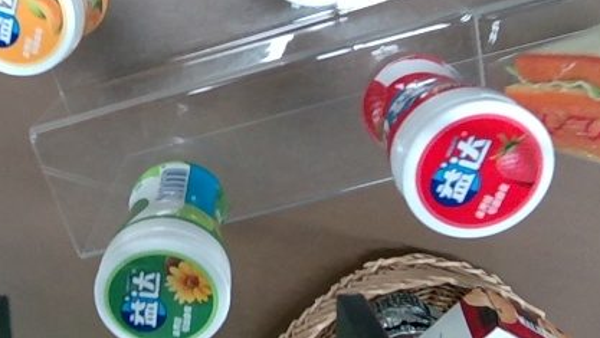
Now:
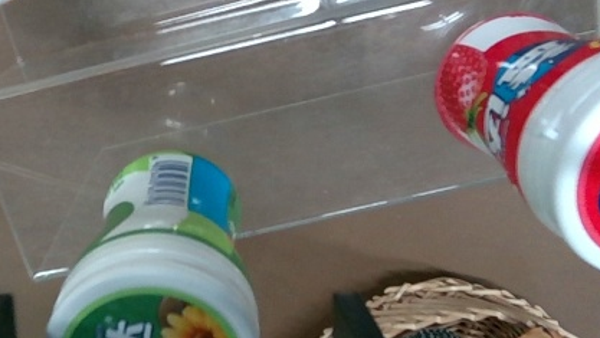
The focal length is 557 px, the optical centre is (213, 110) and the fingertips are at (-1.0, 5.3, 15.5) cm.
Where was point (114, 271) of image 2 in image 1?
[135, 241]
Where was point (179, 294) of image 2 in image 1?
[176, 254]
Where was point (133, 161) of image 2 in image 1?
[148, 169]
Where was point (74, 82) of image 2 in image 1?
[105, 115]
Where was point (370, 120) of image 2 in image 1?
[318, 133]
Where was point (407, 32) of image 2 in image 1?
[340, 70]
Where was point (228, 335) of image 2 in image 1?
[208, 280]
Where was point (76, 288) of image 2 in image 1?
[113, 252]
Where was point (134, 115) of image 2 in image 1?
[148, 134]
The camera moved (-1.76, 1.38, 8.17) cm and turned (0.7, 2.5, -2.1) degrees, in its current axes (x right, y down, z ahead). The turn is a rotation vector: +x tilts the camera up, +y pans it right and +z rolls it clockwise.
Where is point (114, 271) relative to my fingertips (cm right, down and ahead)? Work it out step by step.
Same point in image 1: (135, 241)
Lens distortion: small
Corrected for the turn = (135, 241) rotated by (-0.7, -2.5, 2.1) degrees = (105, 246)
Shift in y = 246 - 271 = -25 px
Pixels from centre = 246 - 110 = 136 px
Depth = (focal length * move down - pixels from centre * move ahead) / shift = (557 * 1.38 - 136 * 8.17) / (-25) = (768.66 - 1111.12) / (-25) = -342.46 / (-25) = 13.7 cm
Right of the camera = (x - centre x) * depth / focal length = (114 - 213) * 13.7 / 557 = -2.4 cm
Down from the camera = (y - centre y) * depth / focal length = (271 - 110) * 13.7 / 557 = 4.0 cm
From the fingertips = (right, down, depth) - fingertips = (-2.4, 4.0, 13.7) - (-1.0, 5.3, 15.5) = (-1.4, -1.3, -1.8) cm
Would the fingertips close on that exact spot? maybe
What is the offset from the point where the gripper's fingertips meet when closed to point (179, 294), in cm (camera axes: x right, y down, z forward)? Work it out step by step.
Same point in image 1: (176, 254)
Lens distortion: small
Corrected for the turn = (176, 254) rotated by (-0.7, -2.5, 2.1) degrees = (146, 260)
Shift in y = 260 - 294 = -34 px
Pixels from centre = 260 - 110 = 150 px
Depth = (focal length * move down - pixels from centre * move ahead) / shift = (557 * 1.38 - 150 * 8.17) / (-34) = (768.66 - 1225.5) / (-34) = -456.84 / (-34) = 13.4 cm
Right of the camera = (x - centre x) * depth / focal length = (179 - 213) * 13.4 / 557 = -0.8 cm
Down from the camera = (y - centre y) * depth / focal length = (294 - 110) * 13.4 / 557 = 4.4 cm
From the fingertips = (right, down, depth) - fingertips = (-0.8, 4.4, 13.4) - (-1.0, 5.3, 15.5) = (0.2, -0.9, -2.1) cm
Would the fingertips close on that exact spot? maybe
